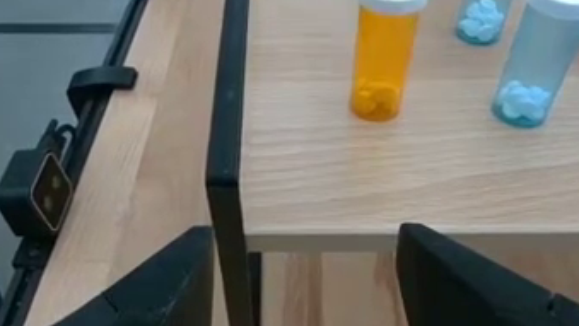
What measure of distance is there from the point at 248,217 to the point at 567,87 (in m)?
0.16

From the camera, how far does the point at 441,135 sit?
0.780 ft

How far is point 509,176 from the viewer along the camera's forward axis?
22.2 centimetres

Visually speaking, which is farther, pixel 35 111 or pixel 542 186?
pixel 35 111

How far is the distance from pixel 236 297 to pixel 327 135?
0.08 m

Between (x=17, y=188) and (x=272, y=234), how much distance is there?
21.3cm

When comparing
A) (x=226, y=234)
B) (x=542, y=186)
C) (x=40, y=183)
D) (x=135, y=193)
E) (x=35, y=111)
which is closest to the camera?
(x=226, y=234)

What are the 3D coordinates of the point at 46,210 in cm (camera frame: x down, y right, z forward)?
(3.2, -16.1, 35.6)

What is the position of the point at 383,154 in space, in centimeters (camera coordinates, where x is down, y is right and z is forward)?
(-0.4, 3.8, 23.0)

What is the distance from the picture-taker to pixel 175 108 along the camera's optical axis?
466 millimetres

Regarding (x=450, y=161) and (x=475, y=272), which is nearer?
(x=475, y=272)

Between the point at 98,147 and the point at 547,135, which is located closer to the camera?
the point at 547,135

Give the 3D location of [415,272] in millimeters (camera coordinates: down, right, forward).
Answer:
(19, 22, 98)

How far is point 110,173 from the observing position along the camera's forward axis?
1.360 feet

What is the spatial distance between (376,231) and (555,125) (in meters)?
0.10

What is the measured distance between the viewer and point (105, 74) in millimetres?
484

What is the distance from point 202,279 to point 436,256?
3.7cm

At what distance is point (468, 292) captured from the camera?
8.0cm

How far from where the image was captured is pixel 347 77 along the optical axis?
26.4cm

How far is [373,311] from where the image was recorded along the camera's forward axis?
0.34 m

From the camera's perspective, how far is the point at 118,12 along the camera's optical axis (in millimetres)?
2037

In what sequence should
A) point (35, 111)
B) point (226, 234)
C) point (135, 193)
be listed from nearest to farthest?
point (226, 234)
point (135, 193)
point (35, 111)

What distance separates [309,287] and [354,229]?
0.513 feet
